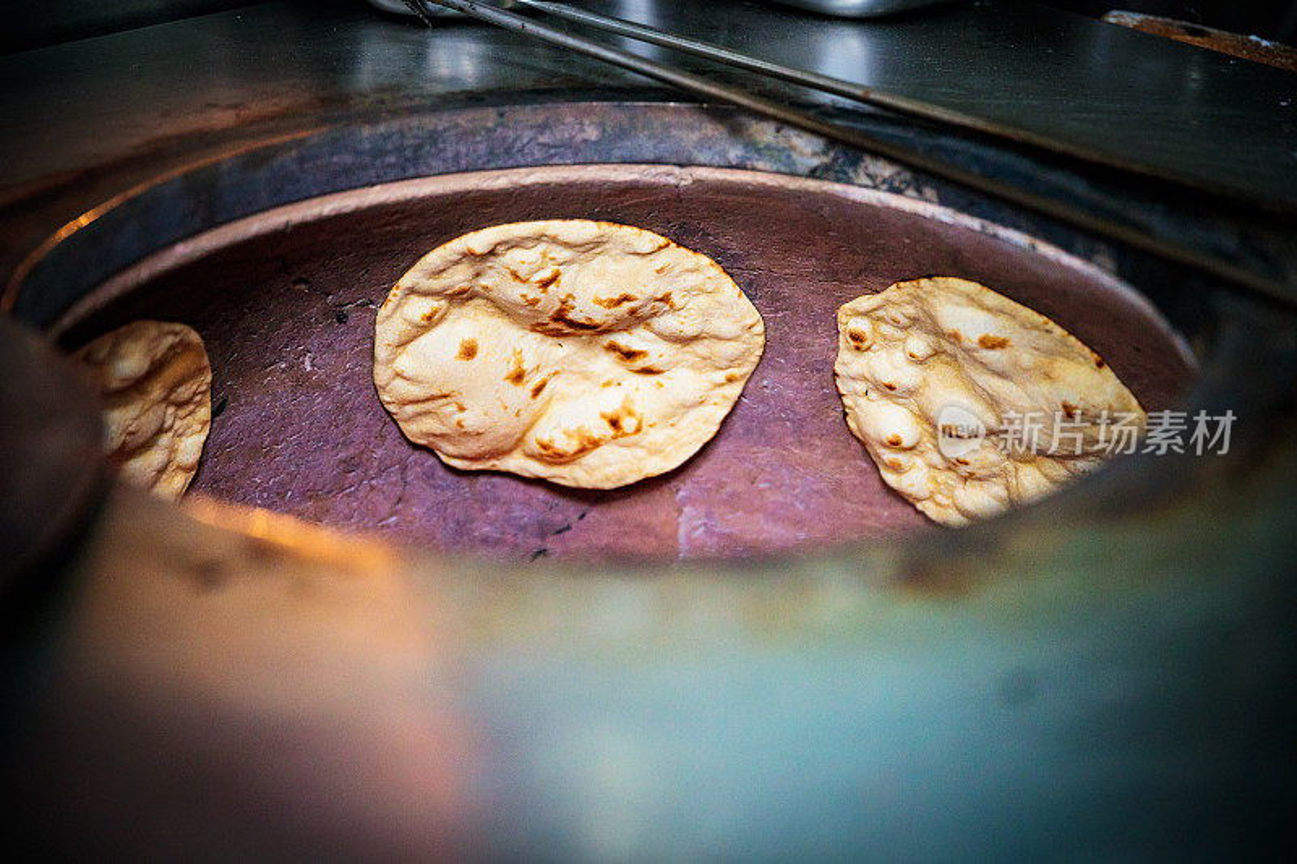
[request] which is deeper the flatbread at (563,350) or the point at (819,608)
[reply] The flatbread at (563,350).
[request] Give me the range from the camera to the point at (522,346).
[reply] 476 millimetres.
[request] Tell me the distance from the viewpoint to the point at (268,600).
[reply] 198 millimetres.
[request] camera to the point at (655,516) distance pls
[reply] 515 millimetres.
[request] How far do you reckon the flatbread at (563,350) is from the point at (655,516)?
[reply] 106 millimetres.
